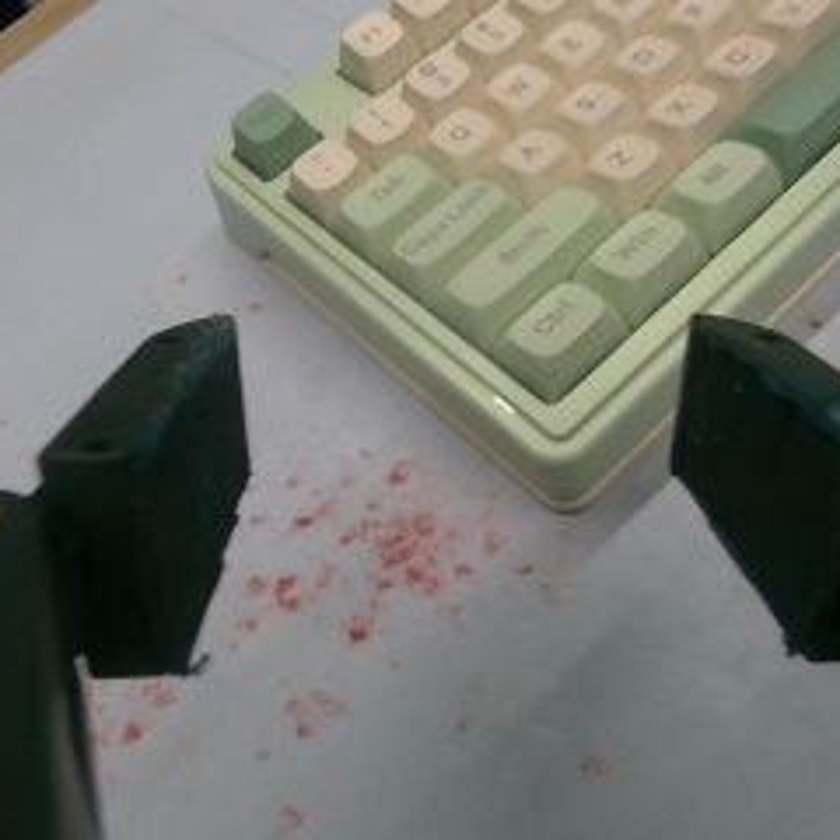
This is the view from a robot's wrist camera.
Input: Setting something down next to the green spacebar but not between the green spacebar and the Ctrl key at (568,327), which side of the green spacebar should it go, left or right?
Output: right
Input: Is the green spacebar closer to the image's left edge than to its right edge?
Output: no
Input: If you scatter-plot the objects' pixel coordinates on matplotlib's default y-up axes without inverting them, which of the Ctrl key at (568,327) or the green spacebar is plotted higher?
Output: the Ctrl key
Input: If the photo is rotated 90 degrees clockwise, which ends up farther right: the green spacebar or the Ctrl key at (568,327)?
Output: the green spacebar
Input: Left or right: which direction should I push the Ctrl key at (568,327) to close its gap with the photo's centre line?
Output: left
